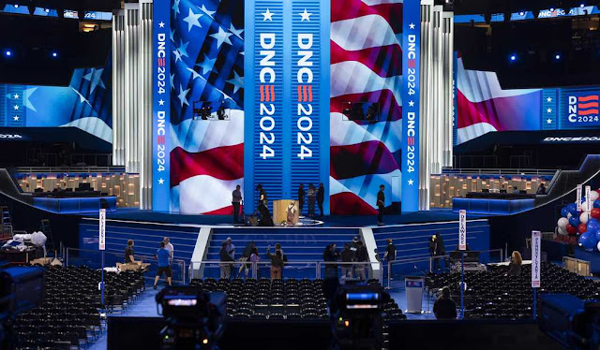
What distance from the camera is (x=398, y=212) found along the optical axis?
1412 inches

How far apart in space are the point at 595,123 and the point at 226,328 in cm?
3536

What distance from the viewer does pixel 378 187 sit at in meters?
35.3

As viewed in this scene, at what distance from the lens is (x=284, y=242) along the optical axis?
28969 mm

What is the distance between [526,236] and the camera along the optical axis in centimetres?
3362

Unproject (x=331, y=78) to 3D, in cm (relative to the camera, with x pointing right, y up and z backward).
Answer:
(125, 386, -3475)

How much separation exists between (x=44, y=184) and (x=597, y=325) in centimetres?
3534

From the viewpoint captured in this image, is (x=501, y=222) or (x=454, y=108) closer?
(x=501, y=222)

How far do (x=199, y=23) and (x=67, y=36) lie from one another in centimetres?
1627

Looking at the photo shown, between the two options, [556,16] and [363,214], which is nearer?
[363,214]

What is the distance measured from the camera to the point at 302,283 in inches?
824

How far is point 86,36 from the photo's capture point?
48.3m

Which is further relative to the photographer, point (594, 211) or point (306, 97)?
point (306, 97)

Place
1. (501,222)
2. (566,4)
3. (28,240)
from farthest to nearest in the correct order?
(566,4)
(501,222)
(28,240)

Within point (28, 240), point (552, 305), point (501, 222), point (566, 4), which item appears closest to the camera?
point (552, 305)

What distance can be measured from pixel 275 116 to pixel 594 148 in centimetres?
1768

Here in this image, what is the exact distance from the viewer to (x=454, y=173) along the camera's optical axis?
138 feet

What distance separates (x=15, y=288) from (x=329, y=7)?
27.6 meters

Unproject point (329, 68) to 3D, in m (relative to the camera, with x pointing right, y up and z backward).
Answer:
(1.17, 4.23, -34.75)

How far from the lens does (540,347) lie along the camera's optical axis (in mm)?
9953

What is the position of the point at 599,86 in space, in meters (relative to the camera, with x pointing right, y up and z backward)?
(14.27, 4.22, -41.66)

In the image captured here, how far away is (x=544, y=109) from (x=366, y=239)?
1883cm

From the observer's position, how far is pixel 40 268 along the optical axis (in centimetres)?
928
